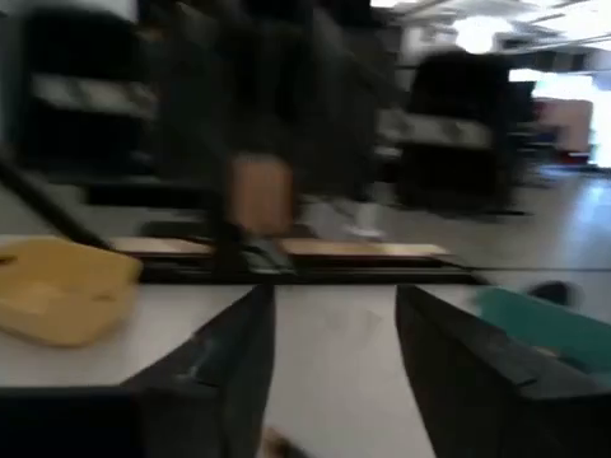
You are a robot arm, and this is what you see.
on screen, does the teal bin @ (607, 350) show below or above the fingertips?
Below
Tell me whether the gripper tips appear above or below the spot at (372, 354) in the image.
Above
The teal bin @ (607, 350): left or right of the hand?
Right
